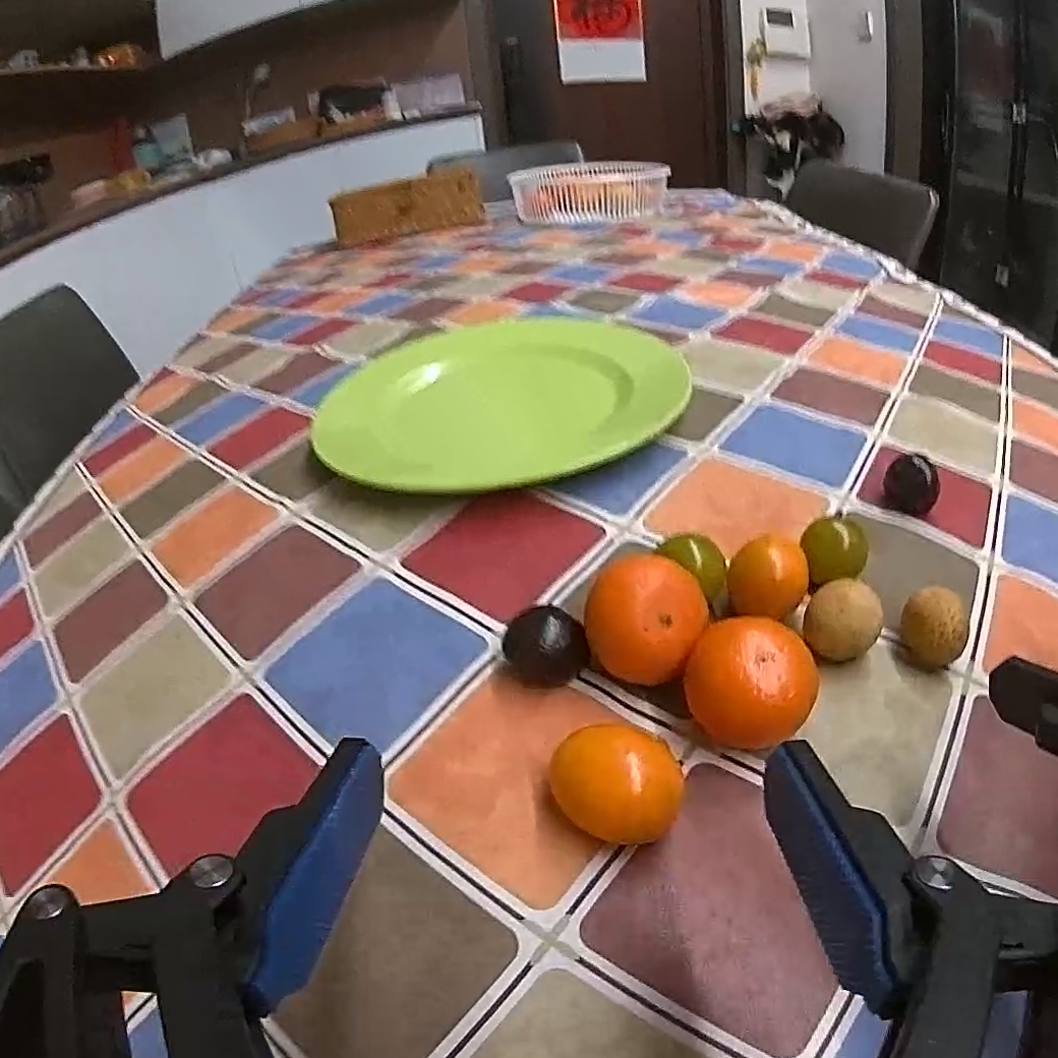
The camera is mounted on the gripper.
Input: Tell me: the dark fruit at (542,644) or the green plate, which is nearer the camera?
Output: The dark fruit is in front.
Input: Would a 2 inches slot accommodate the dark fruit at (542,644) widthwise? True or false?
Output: True
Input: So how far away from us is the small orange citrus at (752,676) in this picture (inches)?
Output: Somewhere near 6.5 inches.
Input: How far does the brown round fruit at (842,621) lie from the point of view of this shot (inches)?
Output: The depth is 7.6 inches.
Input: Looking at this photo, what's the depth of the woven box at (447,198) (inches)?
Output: Its depth is about 34.1 inches.
